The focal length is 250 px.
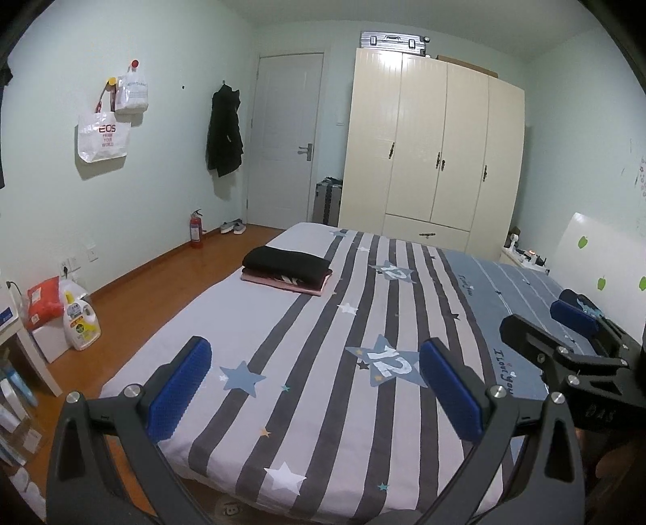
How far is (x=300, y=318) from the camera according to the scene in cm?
75.1

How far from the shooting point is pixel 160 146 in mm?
1604

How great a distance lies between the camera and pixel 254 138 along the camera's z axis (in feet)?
8.890

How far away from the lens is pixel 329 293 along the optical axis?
35.31 inches

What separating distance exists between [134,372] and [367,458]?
0.565 m

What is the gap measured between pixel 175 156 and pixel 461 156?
2515 millimetres

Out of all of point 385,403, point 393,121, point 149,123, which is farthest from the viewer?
point 393,121

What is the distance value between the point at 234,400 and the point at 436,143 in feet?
7.283

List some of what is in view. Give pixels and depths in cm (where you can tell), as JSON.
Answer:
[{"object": "cream wardrobe", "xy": [431, 161], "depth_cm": 184.3}, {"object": "fire extinguisher", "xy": [195, 230], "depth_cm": 224.4}, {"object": "white door", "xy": [286, 137], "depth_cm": 261.7}, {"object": "striped bed", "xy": [307, 424], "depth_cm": 43.4}, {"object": "detergent bottle", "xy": [80, 322]}]

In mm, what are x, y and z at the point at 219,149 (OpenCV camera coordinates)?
(-990, -1167, 2182)

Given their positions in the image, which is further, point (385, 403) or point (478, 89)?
point (478, 89)

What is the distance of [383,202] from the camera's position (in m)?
2.088

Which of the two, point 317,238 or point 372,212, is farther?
point 372,212

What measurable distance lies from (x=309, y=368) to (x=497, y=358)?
23.40 inches

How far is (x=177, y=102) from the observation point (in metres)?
1.587

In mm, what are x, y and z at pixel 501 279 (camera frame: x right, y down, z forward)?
(1053, 84, 1150)

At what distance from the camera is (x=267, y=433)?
0.402 metres

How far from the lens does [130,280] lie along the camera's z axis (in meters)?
1.617
